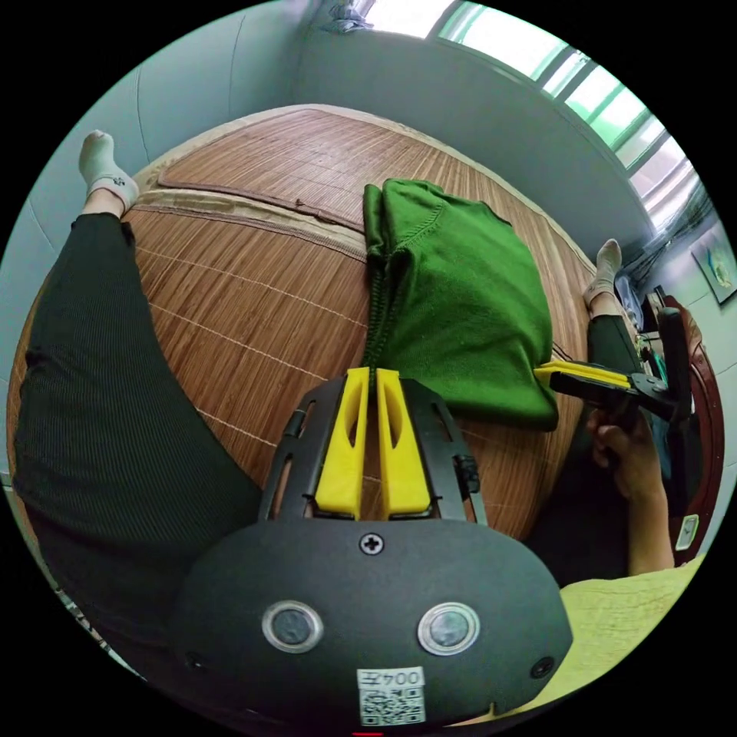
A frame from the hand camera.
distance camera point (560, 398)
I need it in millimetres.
276 mm
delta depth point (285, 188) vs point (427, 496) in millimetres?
181 mm
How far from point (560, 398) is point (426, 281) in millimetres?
302 mm
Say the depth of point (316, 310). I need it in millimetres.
203 mm
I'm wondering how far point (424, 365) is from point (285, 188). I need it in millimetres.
336 mm
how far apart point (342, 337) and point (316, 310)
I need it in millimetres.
37 mm
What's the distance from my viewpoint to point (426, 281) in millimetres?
202 mm
